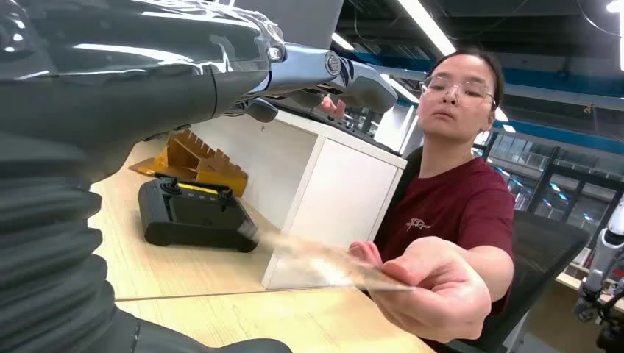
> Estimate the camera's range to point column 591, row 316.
around 1586 mm
